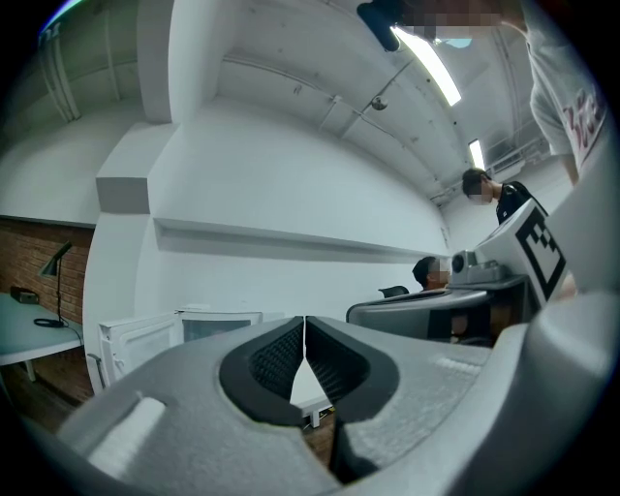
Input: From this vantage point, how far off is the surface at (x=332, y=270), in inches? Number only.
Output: 49.2
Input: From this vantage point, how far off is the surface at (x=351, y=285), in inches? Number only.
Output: 50.9
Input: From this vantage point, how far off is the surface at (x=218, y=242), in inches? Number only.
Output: 34.9
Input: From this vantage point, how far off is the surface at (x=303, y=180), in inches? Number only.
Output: 47.5
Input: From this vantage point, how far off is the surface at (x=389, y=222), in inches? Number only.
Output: 66.4
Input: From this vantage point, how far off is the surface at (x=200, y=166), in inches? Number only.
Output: 31.7
